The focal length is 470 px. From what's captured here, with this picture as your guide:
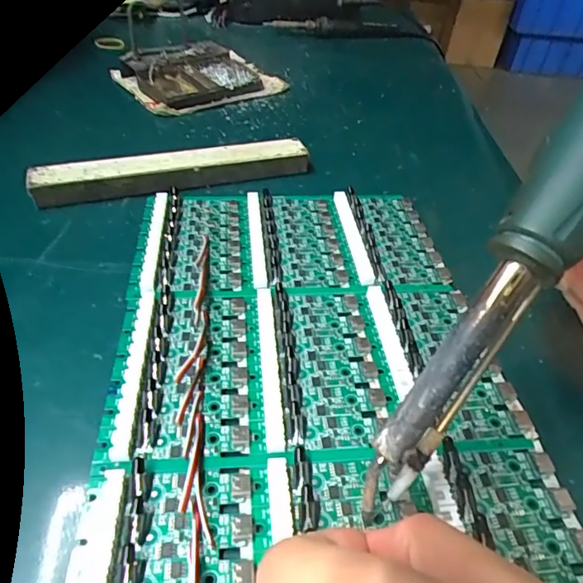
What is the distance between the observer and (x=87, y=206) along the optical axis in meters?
0.33

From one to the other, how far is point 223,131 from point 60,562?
35.8 centimetres

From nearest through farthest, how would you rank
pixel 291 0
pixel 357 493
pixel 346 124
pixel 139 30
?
pixel 357 493 → pixel 346 124 → pixel 139 30 → pixel 291 0

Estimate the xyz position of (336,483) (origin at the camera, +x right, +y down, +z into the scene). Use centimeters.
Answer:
(1.8, 7.8, 19.3)

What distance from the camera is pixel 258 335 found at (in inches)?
9.86

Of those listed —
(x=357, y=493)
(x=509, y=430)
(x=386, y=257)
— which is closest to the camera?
(x=357, y=493)

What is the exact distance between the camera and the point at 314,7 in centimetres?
66.8

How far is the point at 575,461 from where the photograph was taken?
20.9 cm

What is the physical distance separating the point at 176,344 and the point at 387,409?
0.11 m

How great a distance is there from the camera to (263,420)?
8.36 inches

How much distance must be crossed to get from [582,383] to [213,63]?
0.47 metres

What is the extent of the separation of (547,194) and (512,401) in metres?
0.11

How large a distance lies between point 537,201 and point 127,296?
0.21m

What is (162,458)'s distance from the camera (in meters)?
0.20

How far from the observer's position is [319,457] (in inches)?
7.91

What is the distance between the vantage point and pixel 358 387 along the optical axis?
9.04 inches

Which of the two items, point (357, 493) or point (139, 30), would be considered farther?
point (139, 30)

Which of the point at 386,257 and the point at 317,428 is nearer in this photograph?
the point at 317,428

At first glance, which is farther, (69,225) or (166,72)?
(166,72)

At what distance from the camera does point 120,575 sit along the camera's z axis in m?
0.16

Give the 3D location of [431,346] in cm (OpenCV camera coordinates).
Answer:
(7.4, 2.9, 25.0)

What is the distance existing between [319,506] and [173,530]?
0.06 metres

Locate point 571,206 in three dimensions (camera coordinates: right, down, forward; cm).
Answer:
(9.5, -2.9, 16.1)
